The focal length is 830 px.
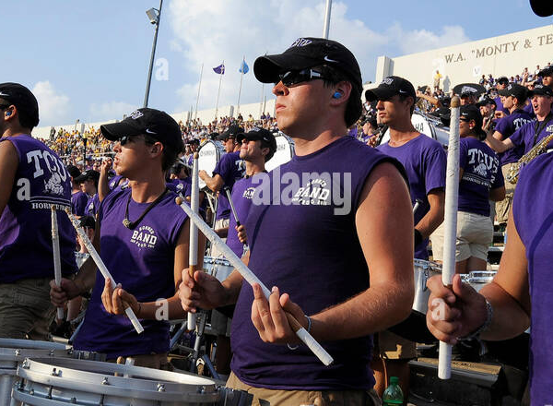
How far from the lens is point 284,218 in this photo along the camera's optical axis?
10.7 feet

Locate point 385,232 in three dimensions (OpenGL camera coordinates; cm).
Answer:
(40, -11, -302)

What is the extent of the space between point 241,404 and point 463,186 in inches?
202

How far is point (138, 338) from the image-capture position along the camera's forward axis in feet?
15.3

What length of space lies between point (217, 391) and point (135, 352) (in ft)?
5.11

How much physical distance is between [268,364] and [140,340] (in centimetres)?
171

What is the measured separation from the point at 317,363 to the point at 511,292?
97 centimetres

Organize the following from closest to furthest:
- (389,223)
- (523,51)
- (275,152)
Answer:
1. (389,223)
2. (275,152)
3. (523,51)

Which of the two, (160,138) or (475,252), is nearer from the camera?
(160,138)

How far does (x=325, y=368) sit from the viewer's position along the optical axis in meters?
3.08

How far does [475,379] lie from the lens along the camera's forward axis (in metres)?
5.94

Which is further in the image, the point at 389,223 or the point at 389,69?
the point at 389,69

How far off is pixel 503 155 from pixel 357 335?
36.4 feet

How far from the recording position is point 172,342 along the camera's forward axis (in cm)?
921

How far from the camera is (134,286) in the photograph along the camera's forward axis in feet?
15.7

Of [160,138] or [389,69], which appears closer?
[160,138]

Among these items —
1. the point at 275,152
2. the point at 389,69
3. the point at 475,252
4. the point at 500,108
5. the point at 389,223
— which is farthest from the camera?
the point at 389,69

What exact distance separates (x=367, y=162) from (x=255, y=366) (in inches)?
35.1

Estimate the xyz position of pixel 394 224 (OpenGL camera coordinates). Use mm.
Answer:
(431, -80, -3036)

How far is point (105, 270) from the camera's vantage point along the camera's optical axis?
13.5 feet

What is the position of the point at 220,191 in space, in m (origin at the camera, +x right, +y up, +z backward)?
(-0.75, 0.15, -11.28)

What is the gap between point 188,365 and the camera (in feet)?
26.6

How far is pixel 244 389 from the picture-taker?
326 centimetres
